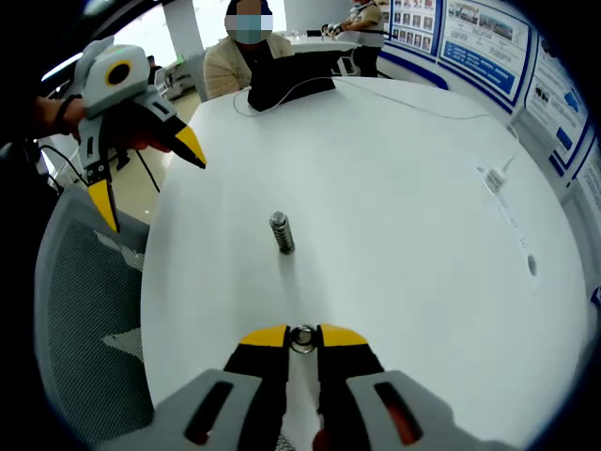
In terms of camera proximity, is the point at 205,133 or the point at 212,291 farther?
the point at 205,133

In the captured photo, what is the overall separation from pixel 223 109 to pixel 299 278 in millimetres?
464

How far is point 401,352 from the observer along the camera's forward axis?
0.473ft

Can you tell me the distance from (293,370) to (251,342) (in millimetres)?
100

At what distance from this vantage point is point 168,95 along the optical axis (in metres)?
2.55

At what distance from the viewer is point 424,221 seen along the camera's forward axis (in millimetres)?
211

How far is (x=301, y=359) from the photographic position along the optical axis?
15.0cm

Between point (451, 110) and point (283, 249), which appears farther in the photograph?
point (451, 110)

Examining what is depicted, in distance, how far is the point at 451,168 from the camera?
257 mm

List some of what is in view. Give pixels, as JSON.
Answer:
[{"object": "person", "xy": [254, 56]}]

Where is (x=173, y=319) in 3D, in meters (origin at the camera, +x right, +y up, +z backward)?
(-0.145, -0.096, -0.168)

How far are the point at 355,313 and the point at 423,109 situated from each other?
515 mm

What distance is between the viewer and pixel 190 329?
0.16 m

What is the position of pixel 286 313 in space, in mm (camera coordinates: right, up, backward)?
(-16, -74, -172)

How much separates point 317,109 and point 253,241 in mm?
314

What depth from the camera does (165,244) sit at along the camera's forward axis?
0.708 ft

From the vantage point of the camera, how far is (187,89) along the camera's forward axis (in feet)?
8.99

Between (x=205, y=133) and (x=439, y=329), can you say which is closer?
(x=439, y=329)
